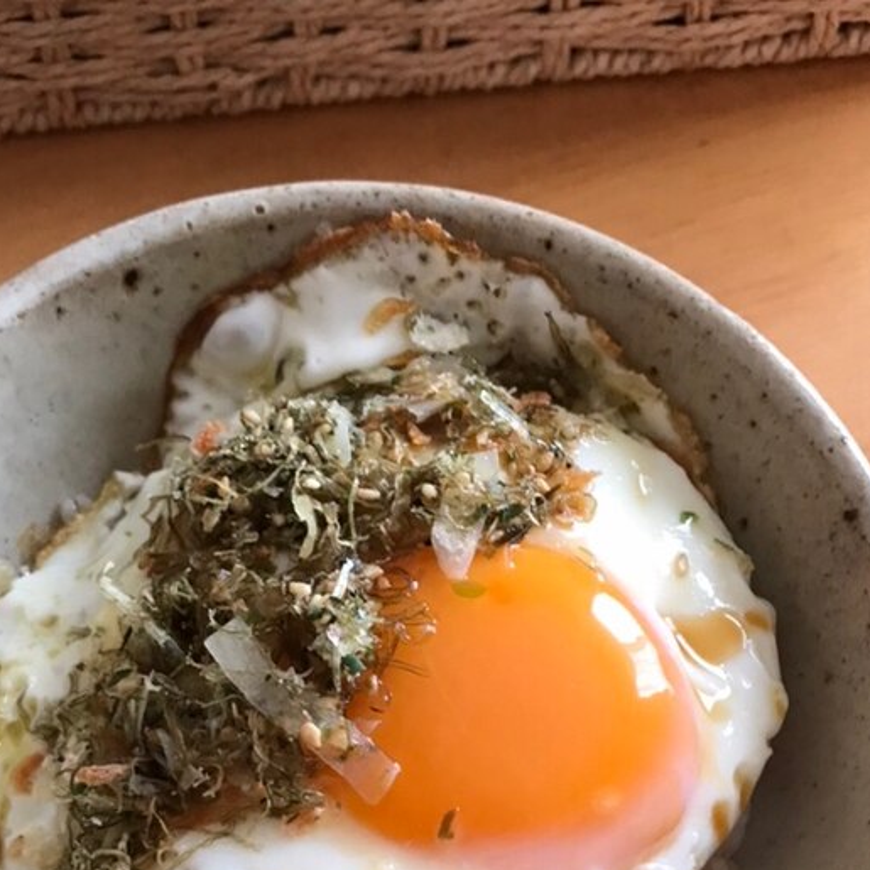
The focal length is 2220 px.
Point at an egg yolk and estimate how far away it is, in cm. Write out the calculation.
Location: (531, 720)
Endpoints: (402, 561), (649, 848)
Span in the image = sqrt((649 - 402)**2 + (848 - 561)**2) = 379 px
Actual span ~ 3.9 cm
Distance from the camera = focal length * actual span / span in the image = 2220 * 3.9 / 379 = 22.8 cm
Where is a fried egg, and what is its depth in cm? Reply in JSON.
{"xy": [477, 720], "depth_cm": 22.6}
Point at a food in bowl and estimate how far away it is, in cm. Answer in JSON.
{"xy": [374, 708], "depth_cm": 22.5}
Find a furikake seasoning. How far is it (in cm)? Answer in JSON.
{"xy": [277, 624], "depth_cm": 22.5}
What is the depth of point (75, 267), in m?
0.248
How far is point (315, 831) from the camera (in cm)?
22.1
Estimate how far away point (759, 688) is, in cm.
23.6
